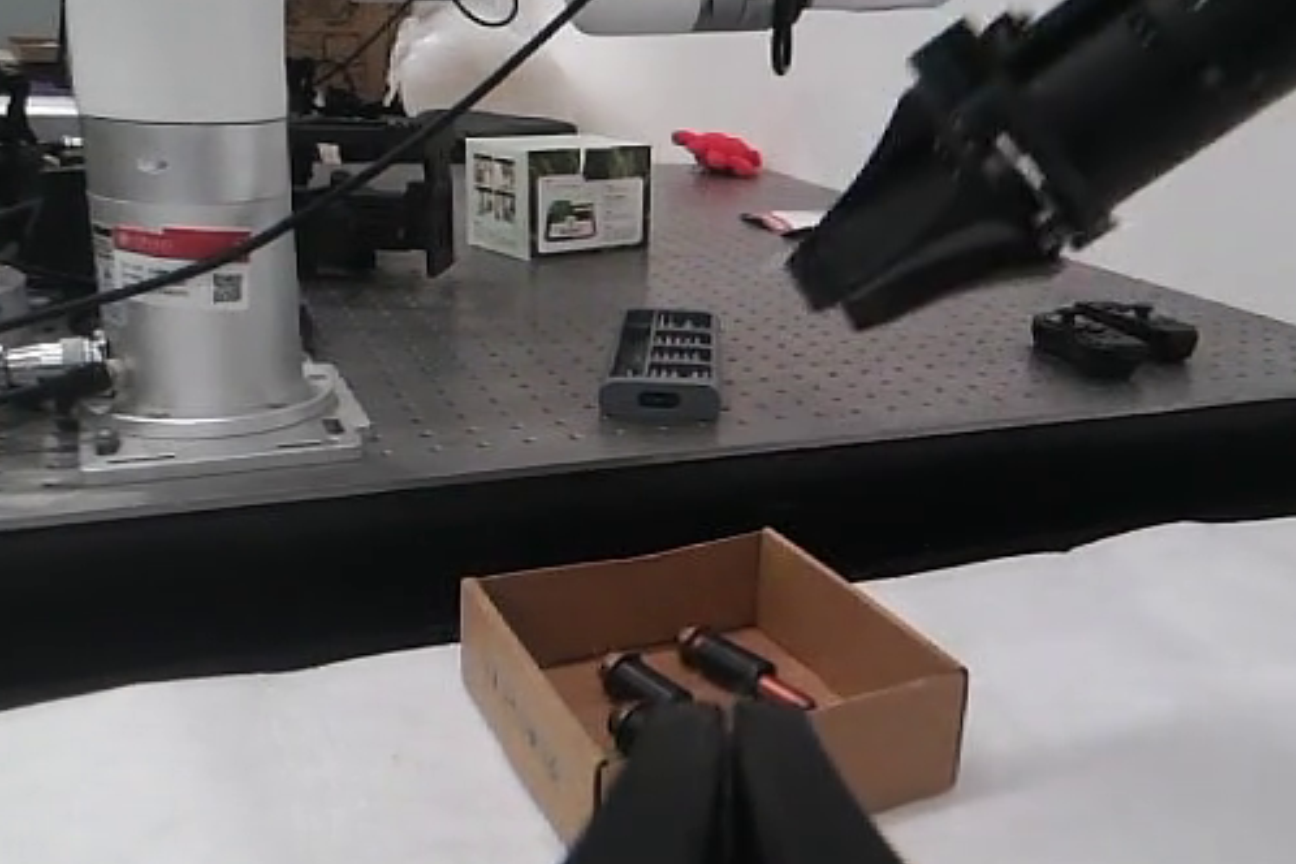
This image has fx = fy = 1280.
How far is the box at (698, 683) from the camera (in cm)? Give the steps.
Actual size ≈ 17.9 cm
Edge pixels: (478, 707), (952, 657)
Size in pixels = √((952 - 478)² + (707 - 657)²) = 477 px
Depth = focal length · actual size / size in pixels = 1280 · 17.9 / 477 = 48.0 cm
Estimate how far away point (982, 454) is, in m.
0.72
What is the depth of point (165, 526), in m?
0.54
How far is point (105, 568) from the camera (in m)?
0.54
